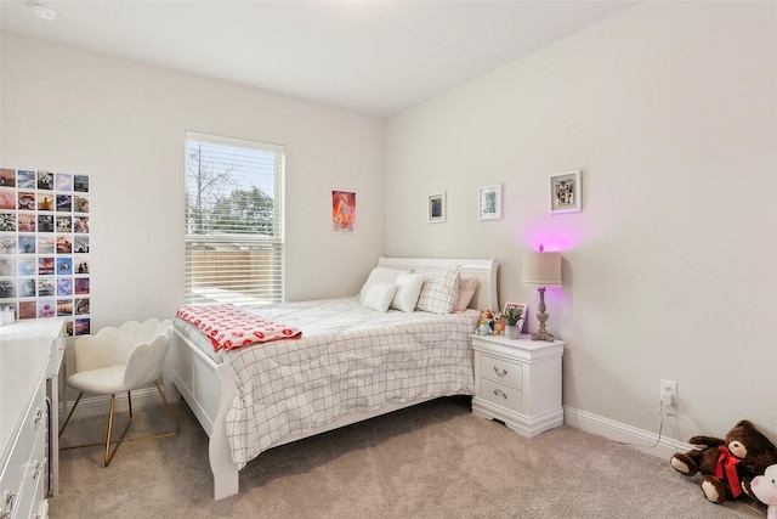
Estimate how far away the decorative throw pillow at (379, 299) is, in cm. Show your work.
Endpoints: (384, 282), (374, 310)
Physical size ≈ 24.9 cm
Size in the image = √((384 - 374)² + (310 - 282)²) = 30 px
Focal length ≈ 410 px
Distance from the camera = focal length × physical size / size in the image = 410 × 24.9 / 30 = 340.3 cm
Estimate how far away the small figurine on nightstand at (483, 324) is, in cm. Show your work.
Endpoints: (486, 310), (484, 335)
Physical size ≈ 18.6 cm
Size in the image = √((486 - 484)² + (335 - 310)²) = 25 px
Distance from the camera = focal length × physical size / size in the image = 410 × 18.6 / 25 = 305.0 cm
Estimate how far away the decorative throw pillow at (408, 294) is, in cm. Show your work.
Endpoints: (412, 272), (401, 311)
Physical size ≈ 33.2 cm
Size in the image = √((412 - 401)² + (311 - 272)²) = 41 px
Distance from the camera = focal length × physical size / size in the image = 410 × 33.2 / 41 = 332.0 cm
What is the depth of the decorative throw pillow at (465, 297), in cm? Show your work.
Endpoints: (470, 276), (462, 311)
Physical size ≈ 29.2 cm
Size in the image = √((470 - 462)² + (311 - 276)²) = 36 px
Distance from the camera = focal length × physical size / size in the image = 410 × 29.2 / 36 = 332.6 cm
